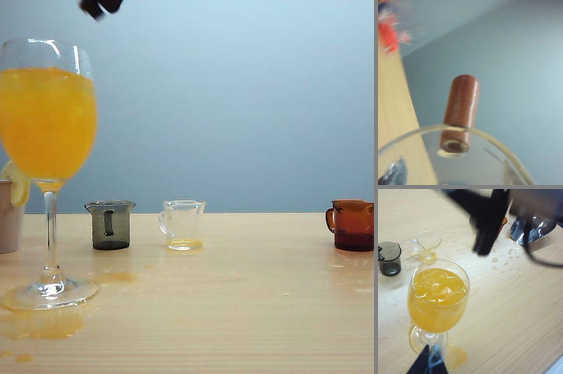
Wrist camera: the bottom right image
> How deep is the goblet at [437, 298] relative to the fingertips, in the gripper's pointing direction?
Close to 10.2cm.
